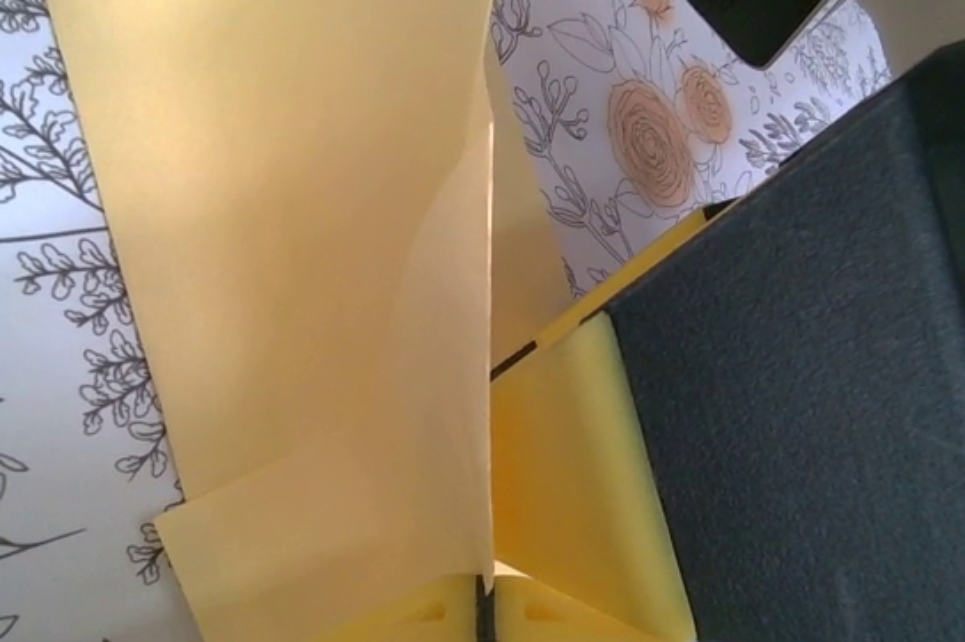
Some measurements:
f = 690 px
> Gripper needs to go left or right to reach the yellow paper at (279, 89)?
left
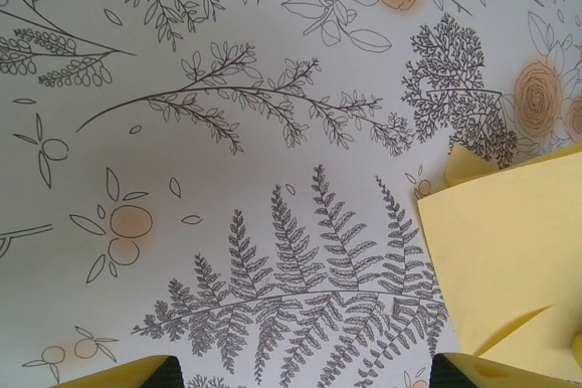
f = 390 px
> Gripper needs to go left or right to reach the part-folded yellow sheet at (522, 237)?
right
